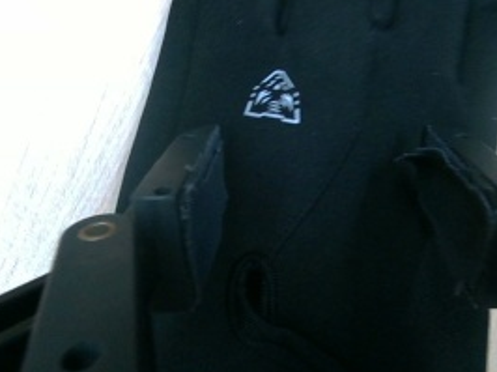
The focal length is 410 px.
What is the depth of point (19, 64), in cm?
12.5
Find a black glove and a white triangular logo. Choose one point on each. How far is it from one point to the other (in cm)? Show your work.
Black glove: pixel (348, 53), depth ≈ 10.8 cm
White triangular logo: pixel (275, 98), depth ≈ 10.4 cm
Gap across the image ≈ 2.3 cm
Depth gap = 10.8 − 10.4 = 0.4 cm
Distance = √(gap across the image² + depth gap²) = √(2.3² + 0.4²) = 2.3 cm
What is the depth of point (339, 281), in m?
0.098
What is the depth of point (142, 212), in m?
0.071
